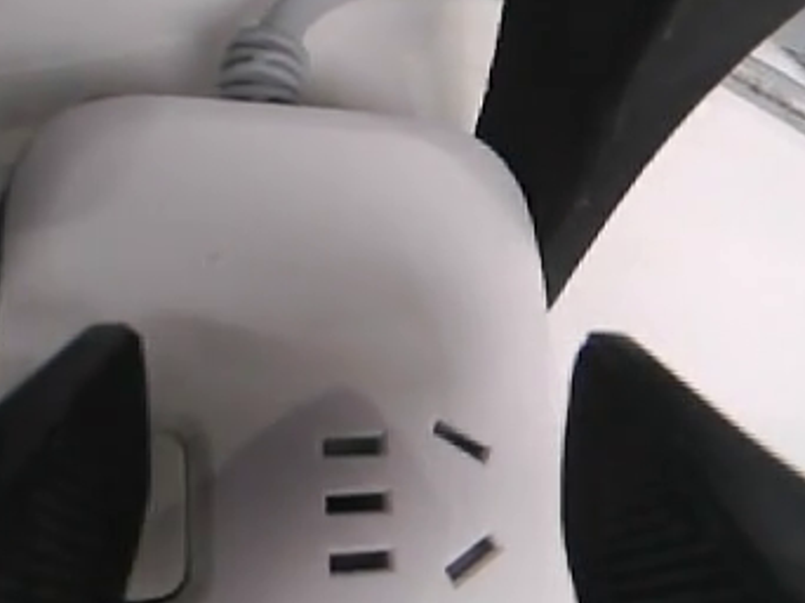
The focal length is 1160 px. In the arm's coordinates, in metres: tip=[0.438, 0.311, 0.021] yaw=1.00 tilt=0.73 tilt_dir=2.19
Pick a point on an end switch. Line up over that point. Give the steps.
End switch: pixel (165, 519)
Where the gripper would land: (307, 483)
Offset right in the image ≈ -0.016 m
Offset up in the image ≈ -0.004 m
Image right, in the arm's axes = (cos(yaw), sin(yaw)) = (cos(1.00), sin(1.00)) = (0.540, 0.841)
Image up, in the arm's axes = (-sin(yaw), cos(yaw)) = (-0.841, 0.540)
Move = offset right × image right + offset up × image up = -0.016 × (0.540, 0.841) + (-0.004) × (-0.841, 0.540) = (-0.005, -0.016) m
New position = tip + move = (0.438, 0.311) + (-0.005, -0.016) = (0.433, 0.295) m
Length of the move = √((-0.005)² + (-0.016)²) = 0.017 m
Lined up before the move (within 0.02 m)? 0.017 < 0.02, so yes
